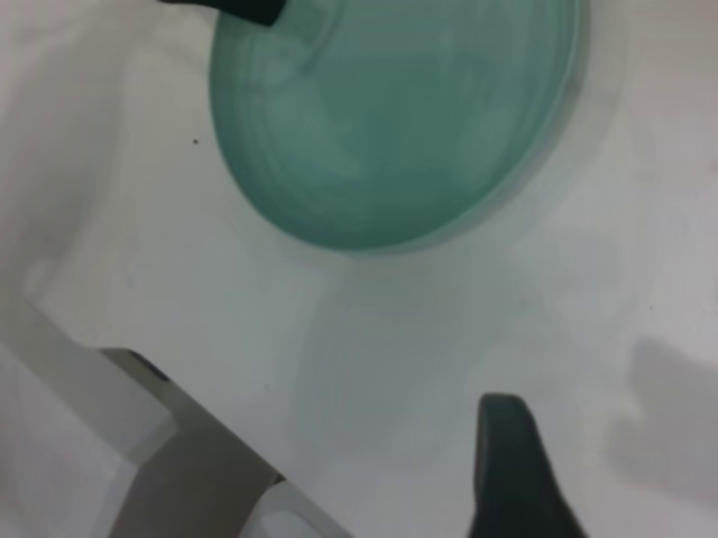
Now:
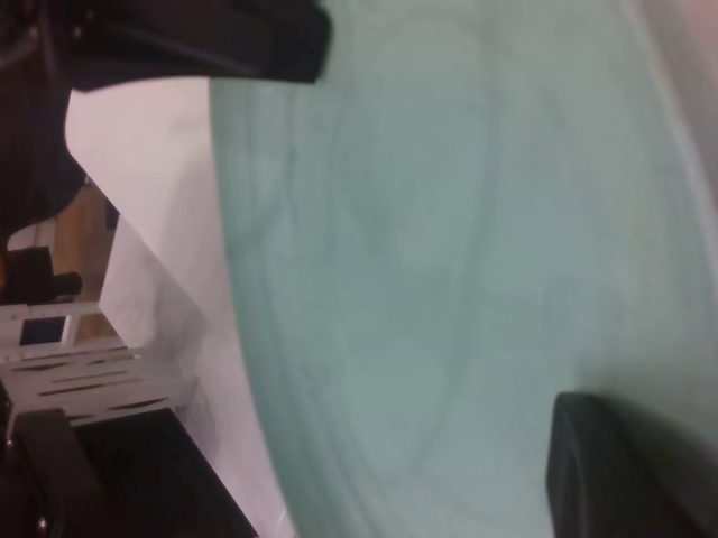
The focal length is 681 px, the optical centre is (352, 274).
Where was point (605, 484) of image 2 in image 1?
on the gripper
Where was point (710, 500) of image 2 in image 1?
on the gripper
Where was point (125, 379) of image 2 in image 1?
out of view
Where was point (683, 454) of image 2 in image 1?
on the gripper
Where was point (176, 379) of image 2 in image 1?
out of view
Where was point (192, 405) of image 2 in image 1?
out of view
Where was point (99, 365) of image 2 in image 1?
out of view
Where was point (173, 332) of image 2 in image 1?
out of view
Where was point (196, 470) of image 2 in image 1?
out of view
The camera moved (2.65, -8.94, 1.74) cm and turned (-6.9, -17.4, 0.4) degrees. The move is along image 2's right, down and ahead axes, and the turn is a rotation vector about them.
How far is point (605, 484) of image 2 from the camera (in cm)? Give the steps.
Same point in image 1: it moves with the camera, so can't triangulate
Estimated depth ~ 9.4 cm
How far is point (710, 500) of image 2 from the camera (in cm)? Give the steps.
Same point in image 1: it moves with the camera, so can't triangulate
Estimated depth ~ 10.7 cm
